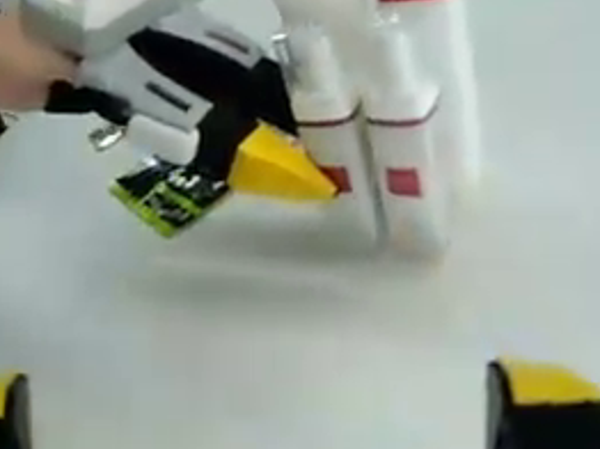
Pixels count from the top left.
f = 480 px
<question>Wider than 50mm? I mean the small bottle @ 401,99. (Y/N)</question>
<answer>N.</answer>
